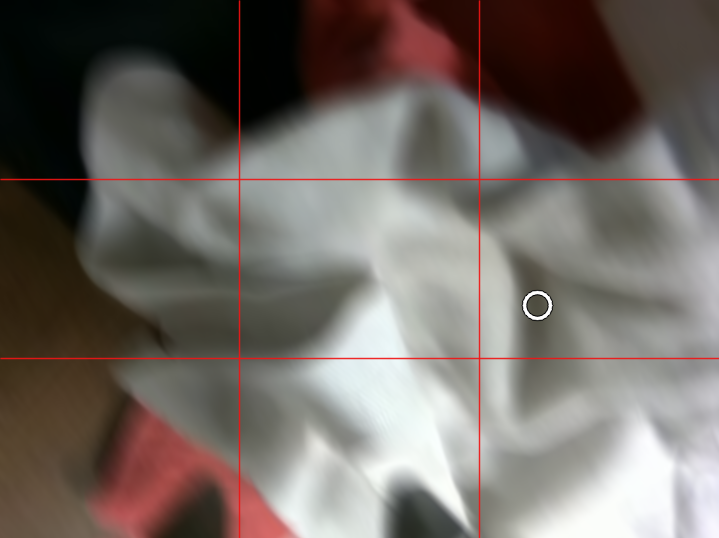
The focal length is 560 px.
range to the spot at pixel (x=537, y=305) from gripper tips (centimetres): 5.1
